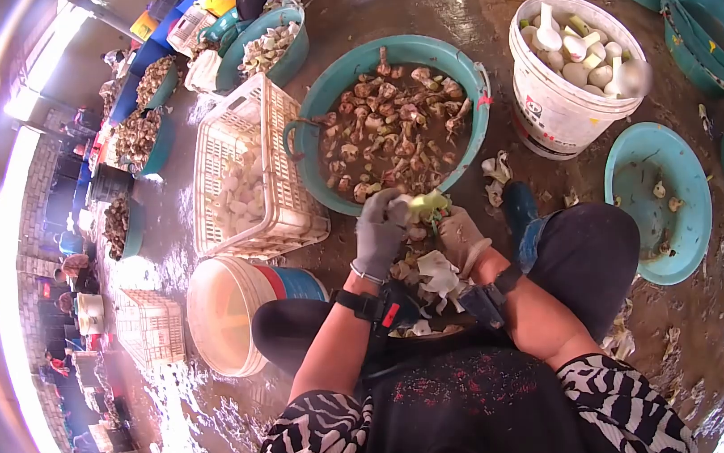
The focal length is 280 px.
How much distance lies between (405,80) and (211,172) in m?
0.712

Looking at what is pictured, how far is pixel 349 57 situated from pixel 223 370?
3.137 feet

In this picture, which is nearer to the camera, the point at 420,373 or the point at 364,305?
the point at 420,373

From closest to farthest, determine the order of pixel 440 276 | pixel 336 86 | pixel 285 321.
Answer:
pixel 285 321
pixel 440 276
pixel 336 86

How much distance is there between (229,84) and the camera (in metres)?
1.044

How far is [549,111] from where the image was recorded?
417 millimetres

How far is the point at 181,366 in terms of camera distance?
1183 millimetres

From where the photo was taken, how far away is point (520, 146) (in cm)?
65.8

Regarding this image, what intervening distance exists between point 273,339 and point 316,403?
0.697ft

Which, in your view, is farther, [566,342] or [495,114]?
[495,114]

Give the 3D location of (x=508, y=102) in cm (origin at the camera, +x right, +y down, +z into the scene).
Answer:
(42.8, -37.0, 67.3)

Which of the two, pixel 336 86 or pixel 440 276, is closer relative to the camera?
pixel 440 276

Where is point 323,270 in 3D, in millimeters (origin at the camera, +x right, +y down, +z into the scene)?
(-124, 140, 869)

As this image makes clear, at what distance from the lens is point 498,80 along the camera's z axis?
2.246 feet

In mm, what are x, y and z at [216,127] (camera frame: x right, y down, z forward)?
(-562, -373, 904)

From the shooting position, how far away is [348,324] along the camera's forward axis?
1.160 feet

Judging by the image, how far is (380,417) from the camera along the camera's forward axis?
227mm

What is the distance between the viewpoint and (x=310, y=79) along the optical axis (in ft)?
3.343

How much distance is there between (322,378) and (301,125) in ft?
2.265

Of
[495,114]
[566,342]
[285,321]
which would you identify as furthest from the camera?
[495,114]

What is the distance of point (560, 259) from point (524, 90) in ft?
1.245

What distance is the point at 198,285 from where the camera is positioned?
66.2cm

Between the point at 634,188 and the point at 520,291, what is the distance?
0.612 m
